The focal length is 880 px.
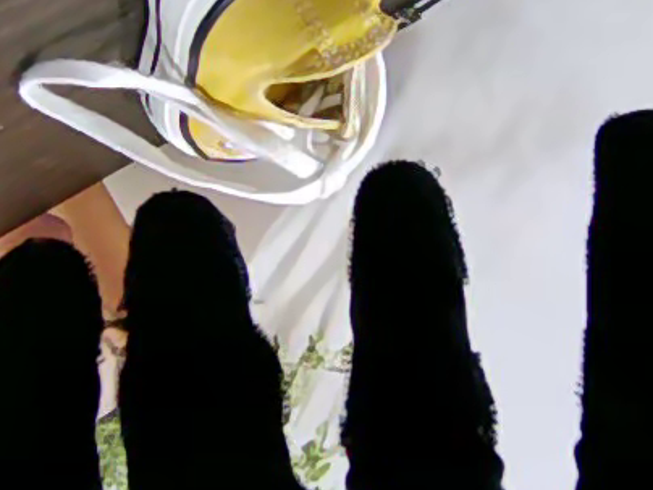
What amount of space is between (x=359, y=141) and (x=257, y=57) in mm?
75

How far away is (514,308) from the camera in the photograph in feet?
1.701

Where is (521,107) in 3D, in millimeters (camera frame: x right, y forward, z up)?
(121, 541, 86)

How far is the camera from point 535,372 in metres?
0.510

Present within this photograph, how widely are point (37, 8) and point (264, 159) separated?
10.8cm

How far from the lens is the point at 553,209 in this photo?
20.81 inches

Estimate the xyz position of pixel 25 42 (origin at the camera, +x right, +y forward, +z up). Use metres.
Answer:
(-0.100, 0.290, 0.068)

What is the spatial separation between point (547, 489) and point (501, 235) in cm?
14.1

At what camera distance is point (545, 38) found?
0.547 meters

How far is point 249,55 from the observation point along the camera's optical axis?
0.266 meters

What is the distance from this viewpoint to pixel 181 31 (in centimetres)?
26.7

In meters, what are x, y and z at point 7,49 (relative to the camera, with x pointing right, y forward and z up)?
(-0.106, 0.289, 0.065)

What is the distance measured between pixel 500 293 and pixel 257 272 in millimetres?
142

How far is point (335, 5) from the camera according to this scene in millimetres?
251

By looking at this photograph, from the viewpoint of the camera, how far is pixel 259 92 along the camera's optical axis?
0.284 metres

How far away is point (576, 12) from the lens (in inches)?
21.59
